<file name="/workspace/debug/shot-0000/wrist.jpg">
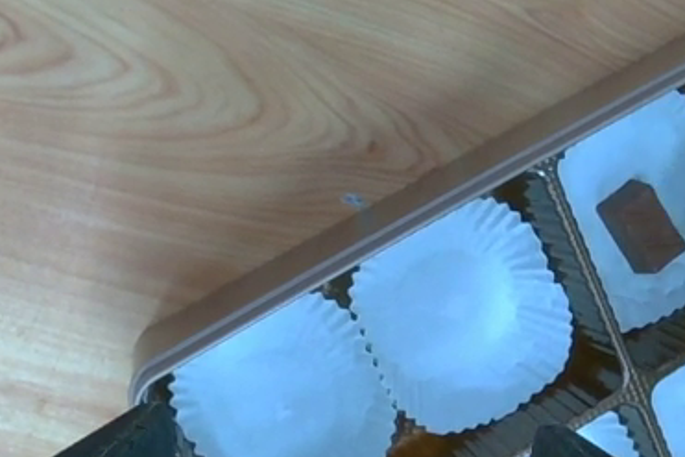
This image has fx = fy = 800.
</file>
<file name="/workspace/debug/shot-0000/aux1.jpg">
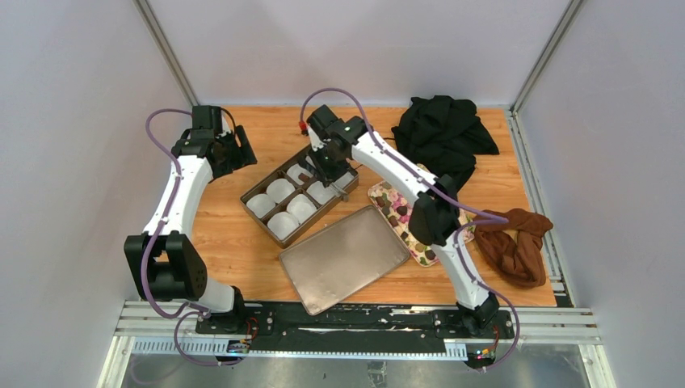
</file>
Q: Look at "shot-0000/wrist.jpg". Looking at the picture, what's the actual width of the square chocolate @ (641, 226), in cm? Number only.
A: 2.3
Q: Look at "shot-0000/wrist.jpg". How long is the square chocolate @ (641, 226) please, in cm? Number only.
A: 3.6
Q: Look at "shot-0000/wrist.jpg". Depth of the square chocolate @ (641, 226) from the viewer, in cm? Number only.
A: 31.8
